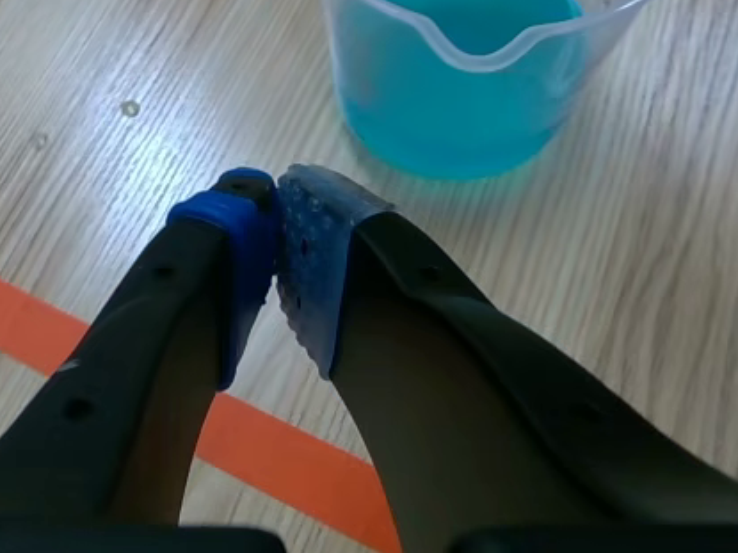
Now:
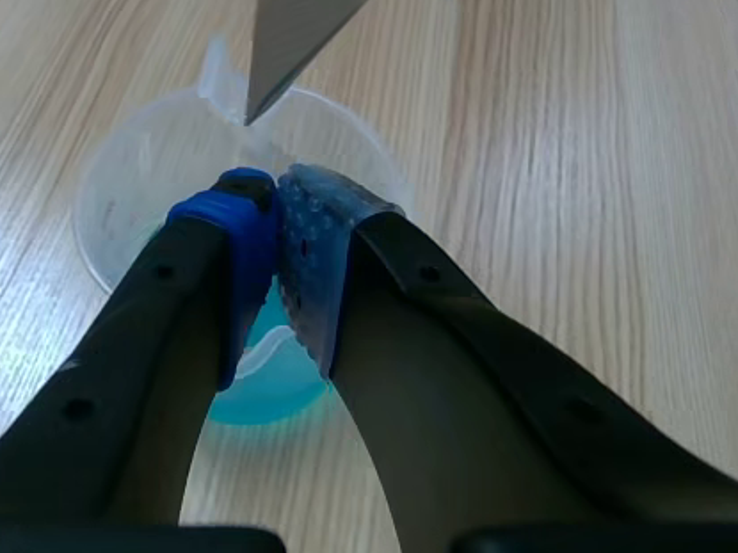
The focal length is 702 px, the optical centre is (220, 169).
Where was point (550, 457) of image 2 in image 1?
on the gripper
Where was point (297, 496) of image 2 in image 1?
[488, 260]
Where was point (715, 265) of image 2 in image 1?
out of view
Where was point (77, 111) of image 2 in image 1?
out of view
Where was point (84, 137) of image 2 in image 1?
out of view
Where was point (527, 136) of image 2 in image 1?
out of view
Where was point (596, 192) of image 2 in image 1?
out of view
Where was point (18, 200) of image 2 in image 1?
out of view
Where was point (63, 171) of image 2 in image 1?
out of view
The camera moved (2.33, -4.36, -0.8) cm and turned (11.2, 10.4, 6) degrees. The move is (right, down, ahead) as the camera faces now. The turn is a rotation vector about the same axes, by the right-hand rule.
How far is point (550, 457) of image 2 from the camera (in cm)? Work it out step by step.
In image 1: it moves with the camera, so can't triangulate
Depth by eye ≈ 6.2 cm
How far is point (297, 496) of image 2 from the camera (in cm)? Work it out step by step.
In image 1: (488, 260)
Lens distortion: small
Corrected for the turn = (488, 260) rotated by (-11.2, -10.4, -6) degrees = (373, 374)
Shift in y = 374 − 496 = -122 px
Pixels from centre = 374 − 169 = 205 px
Depth = (focal length × move down − pixels from centre × move ahead) / shift = (702 × (-4.36) − 205 × (-0.8)) / (-122) = (-3060.72 − (-164)) / (-122) = -2896.72 / (-122) = 23.7 cm
